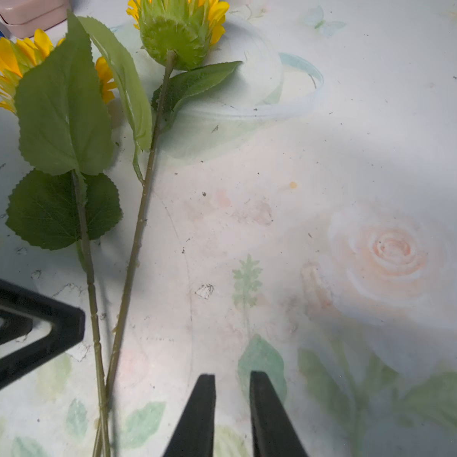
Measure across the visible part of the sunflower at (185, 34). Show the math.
True size ≈ 7.5 cm
Edges: (140, 34), (222, 34)
Size in the image = 222 − 140 = 82 px
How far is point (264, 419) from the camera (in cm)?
7.1
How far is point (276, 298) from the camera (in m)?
0.181
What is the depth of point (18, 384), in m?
0.168
